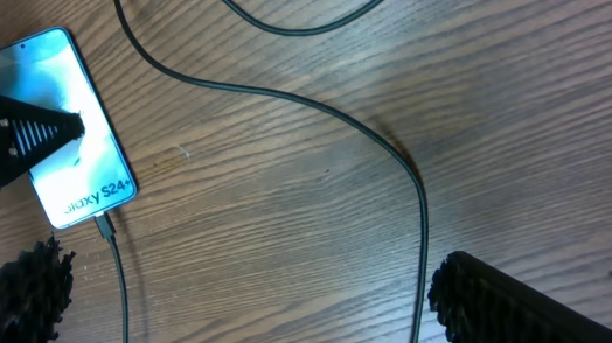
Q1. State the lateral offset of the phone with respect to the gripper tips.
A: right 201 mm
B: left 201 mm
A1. B

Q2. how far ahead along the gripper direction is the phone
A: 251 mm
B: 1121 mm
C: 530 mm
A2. A

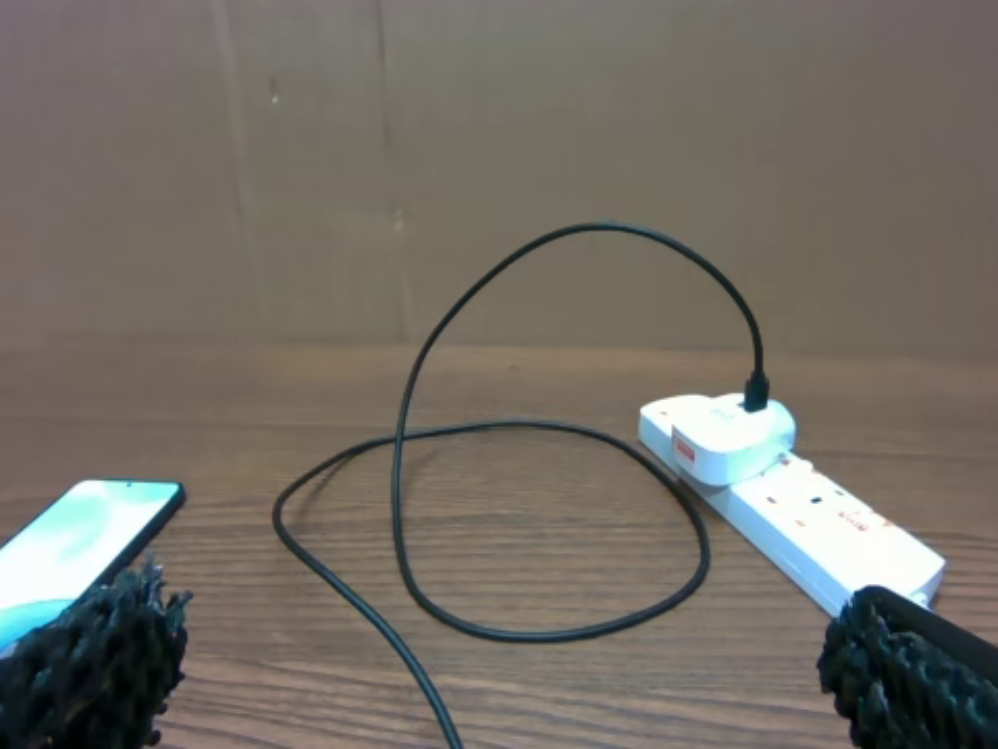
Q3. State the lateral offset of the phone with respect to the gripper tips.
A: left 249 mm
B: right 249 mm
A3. A

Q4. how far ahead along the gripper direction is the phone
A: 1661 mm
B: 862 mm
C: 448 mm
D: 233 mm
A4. D

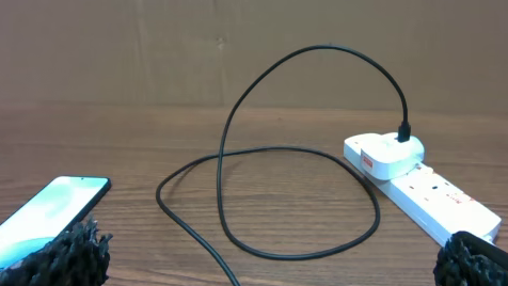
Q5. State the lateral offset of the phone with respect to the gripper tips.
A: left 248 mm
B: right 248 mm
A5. A

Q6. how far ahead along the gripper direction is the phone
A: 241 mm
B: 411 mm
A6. A

